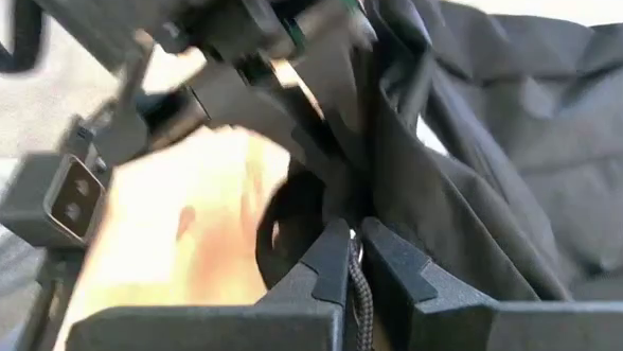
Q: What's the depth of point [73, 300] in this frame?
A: About 8.3 inches from the camera.
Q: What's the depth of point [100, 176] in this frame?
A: About 9.1 inches from the camera.
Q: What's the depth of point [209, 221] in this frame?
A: About 9.8 inches from the camera.
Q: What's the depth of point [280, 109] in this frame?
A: About 5.5 inches from the camera.
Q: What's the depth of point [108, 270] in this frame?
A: About 8.8 inches from the camera.
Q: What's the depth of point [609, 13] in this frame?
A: About 19.9 inches from the camera.
